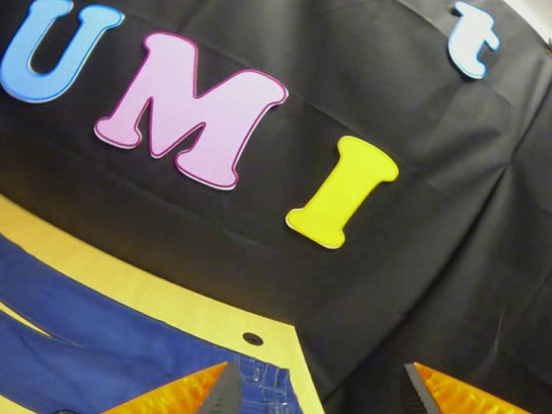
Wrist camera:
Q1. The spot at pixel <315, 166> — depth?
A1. Around 27.2 in.

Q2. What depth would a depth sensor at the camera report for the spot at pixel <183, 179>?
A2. Around 27.3 in.

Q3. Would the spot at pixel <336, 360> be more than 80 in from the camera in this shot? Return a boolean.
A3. False

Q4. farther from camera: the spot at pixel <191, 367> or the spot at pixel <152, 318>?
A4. The spot at pixel <152, 318>.

